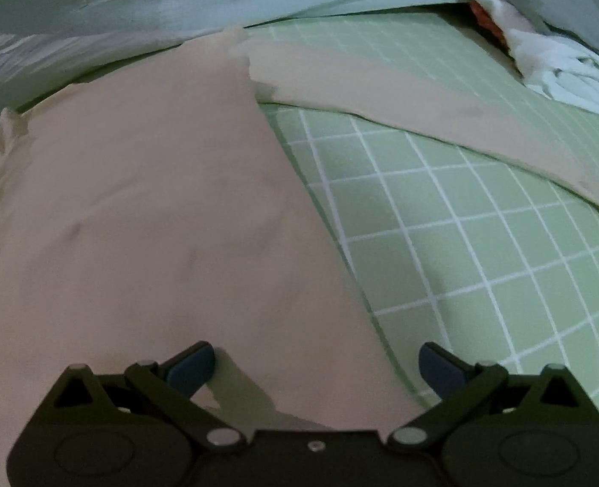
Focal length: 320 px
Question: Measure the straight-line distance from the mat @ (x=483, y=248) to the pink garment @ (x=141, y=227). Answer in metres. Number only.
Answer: 0.22

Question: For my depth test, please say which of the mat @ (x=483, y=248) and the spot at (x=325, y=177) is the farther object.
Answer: spot at (x=325, y=177)

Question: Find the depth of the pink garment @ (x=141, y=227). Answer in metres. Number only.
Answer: 0.19

